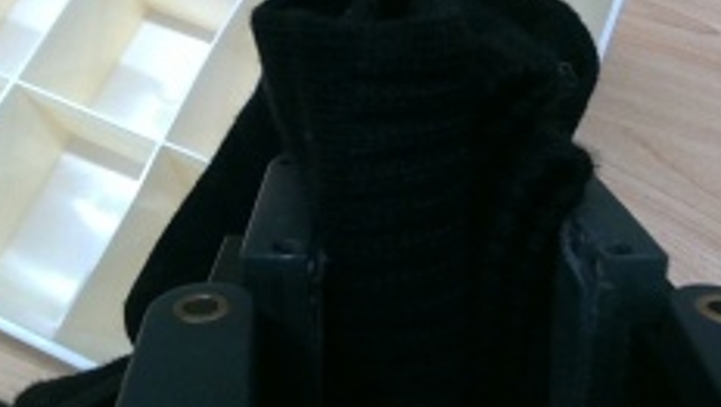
Find the distance between the black sock at (427, 169) and the camera. Report lengths in inches. Leave out the unit.
3.0
Find the distance between point (461, 69) and the camera. Report lengths in inches. Leave out the unit.
3.0
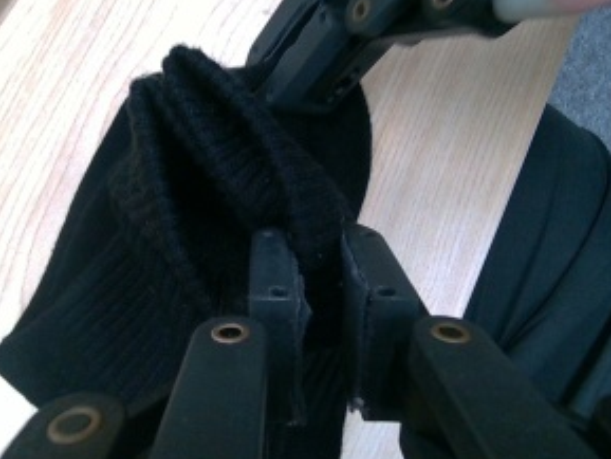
Find the distance between the dark sleeve at (599, 256) and the camera. Report lengths in inches. Leave out the unit.
9.9
Find the distance between point (7, 83) and the camera. Report lengths in inches. Leave out the unit.
5.8
